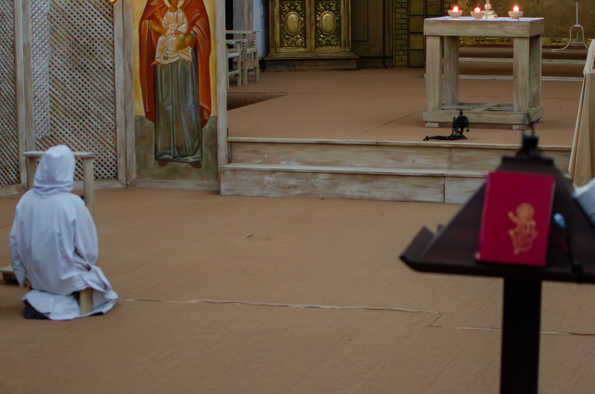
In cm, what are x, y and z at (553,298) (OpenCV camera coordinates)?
(149, 59, 645)

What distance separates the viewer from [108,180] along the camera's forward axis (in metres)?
10.3

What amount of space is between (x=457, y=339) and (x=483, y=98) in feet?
24.5

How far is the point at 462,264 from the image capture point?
261cm

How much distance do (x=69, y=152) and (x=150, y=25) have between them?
3764 millimetres

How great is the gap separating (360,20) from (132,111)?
24.5 ft

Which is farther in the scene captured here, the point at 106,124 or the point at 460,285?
the point at 106,124

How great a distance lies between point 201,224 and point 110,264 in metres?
1.32

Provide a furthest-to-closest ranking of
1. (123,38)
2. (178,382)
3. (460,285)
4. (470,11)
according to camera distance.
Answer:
(470,11), (123,38), (460,285), (178,382)

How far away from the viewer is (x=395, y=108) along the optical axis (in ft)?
40.3

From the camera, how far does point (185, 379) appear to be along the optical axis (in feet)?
17.5

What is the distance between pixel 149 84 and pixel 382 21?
7.55m

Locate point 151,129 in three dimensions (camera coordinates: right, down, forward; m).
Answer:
(-1.30, -0.60, 10.12)

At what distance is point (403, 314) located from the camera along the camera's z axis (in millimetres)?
6246

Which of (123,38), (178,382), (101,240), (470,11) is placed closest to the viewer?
(178,382)

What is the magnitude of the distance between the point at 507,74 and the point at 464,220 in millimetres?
12723

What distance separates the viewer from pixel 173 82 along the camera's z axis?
32.5ft

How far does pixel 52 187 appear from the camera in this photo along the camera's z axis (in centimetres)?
626

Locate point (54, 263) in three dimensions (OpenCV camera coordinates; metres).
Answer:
(-1.33, 0.36, 6.28)

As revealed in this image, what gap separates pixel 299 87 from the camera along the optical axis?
1448 centimetres

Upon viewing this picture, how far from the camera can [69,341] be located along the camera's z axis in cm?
596

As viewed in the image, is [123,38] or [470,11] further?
[470,11]

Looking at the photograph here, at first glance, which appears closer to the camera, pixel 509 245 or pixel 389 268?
pixel 509 245
